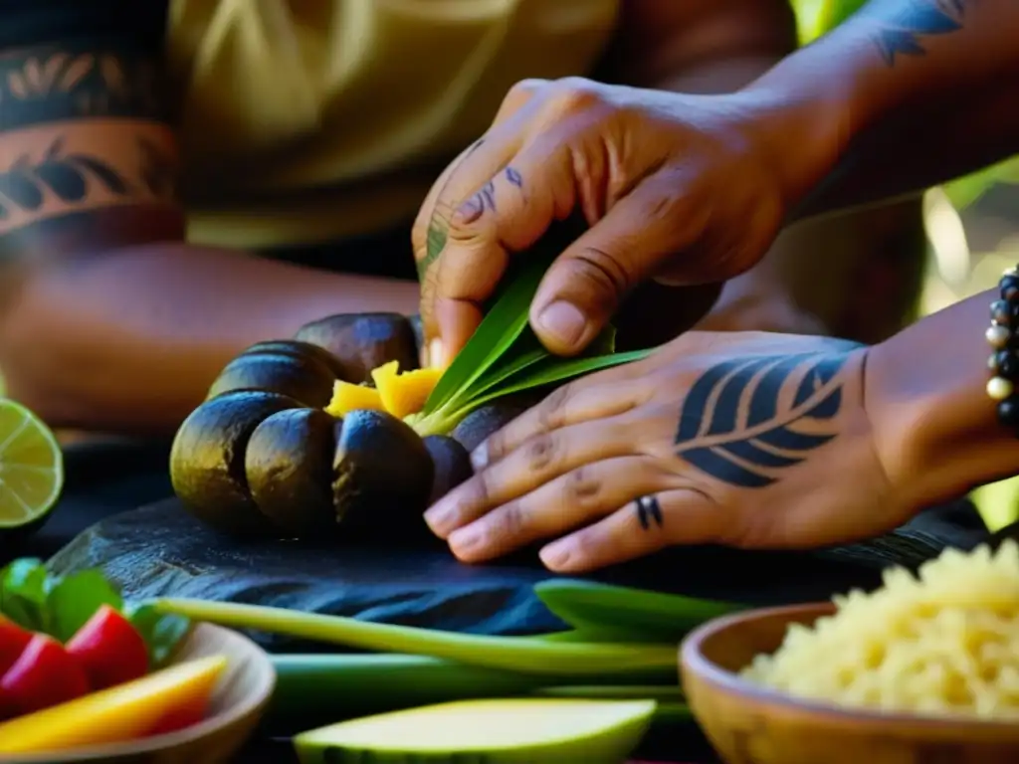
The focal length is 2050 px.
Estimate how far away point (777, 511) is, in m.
0.823
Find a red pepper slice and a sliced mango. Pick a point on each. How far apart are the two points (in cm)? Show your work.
Red pepper slice: at (109, 649), depth ≈ 68.7 cm
Sliced mango: at (405, 387), depth ≈ 94.0 cm
Difference across the image ≈ 12.3 cm
Depth difference = 94.0 - 68.7 = 25.3 cm
Straight-line distance = √(difference across the image² + depth difference²) = √(12.3² + 25.3²) = 28.1 cm
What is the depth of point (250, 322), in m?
1.190
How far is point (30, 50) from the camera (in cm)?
123.4
